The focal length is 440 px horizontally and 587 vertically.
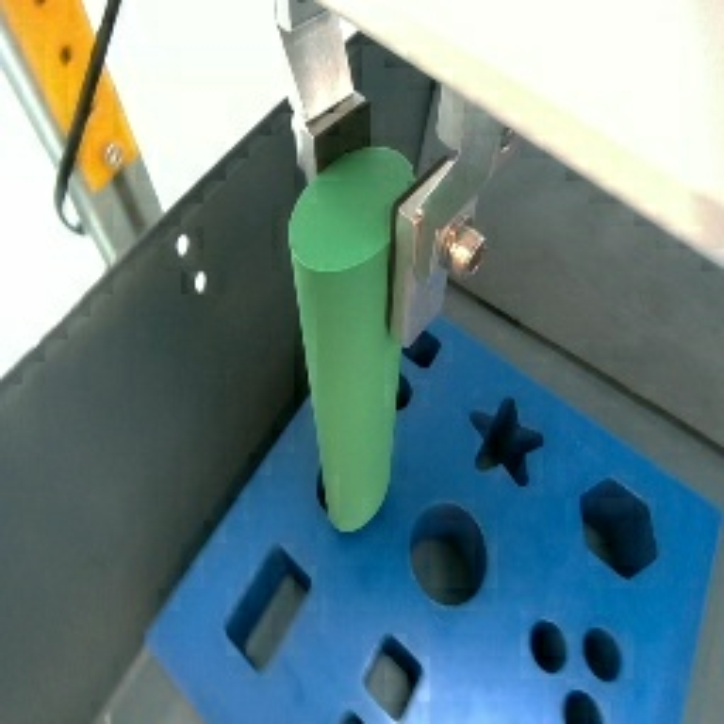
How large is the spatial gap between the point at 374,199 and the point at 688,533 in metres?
0.243

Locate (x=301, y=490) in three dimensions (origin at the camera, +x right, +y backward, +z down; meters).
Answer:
(-0.031, -0.260, 0.057)

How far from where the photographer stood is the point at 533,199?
350 mm

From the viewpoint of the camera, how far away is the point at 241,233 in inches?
10.39

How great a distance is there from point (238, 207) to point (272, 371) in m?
0.091

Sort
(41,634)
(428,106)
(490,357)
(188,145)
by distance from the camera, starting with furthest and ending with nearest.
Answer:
(188,145)
(428,106)
(490,357)
(41,634)

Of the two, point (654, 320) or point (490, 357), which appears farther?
point (654, 320)

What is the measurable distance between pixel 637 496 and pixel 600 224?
158mm

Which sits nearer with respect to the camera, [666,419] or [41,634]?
[41,634]

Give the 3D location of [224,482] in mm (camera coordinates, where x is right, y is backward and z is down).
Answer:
(-86, -295, 61)

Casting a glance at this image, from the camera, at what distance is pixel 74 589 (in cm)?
22.8

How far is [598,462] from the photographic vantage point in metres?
0.263

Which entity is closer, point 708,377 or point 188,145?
point 708,377

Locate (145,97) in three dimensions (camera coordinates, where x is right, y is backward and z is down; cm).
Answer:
(-25.6, -53.7, -24.4)

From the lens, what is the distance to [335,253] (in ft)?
0.376

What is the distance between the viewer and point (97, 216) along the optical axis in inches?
9.84

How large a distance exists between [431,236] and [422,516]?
0.173 metres

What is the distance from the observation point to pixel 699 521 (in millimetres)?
246

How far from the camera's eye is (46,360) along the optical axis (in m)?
0.195

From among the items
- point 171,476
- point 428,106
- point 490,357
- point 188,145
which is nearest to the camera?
point 171,476

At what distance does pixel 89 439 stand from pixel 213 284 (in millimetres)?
89

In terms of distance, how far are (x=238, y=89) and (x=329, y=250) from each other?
504 mm

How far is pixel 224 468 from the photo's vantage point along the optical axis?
29.3cm
